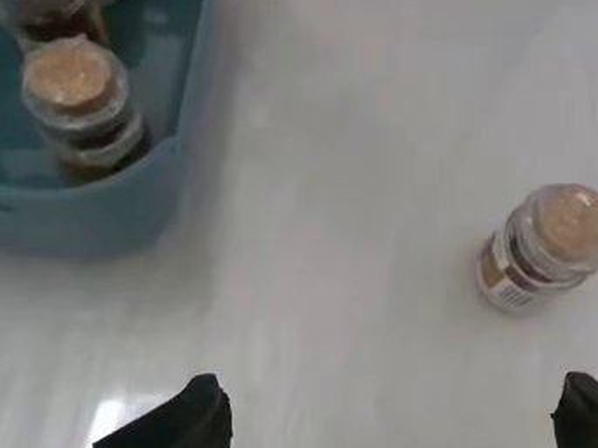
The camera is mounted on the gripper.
Prompt: On which side should I place a label so it sits over the tan-lidded spice jar at pixel (x=46, y=14), right or left?
(A) left
(B) right
Response: (A) left

Prompt: If you kept only the pixel columns with index above width / 2, would the small cork-topped jar at pixel (x=550, y=248) still be visible?
(A) no
(B) yes
Response: (B) yes

Prompt: Which direction, right or left as seen in the image, should the small cork-topped jar at pixel (x=550, y=248) be nudged to get it closer to the tan-lidded spice jar at pixel (x=46, y=14)?
(A) right
(B) left
Response: (B) left

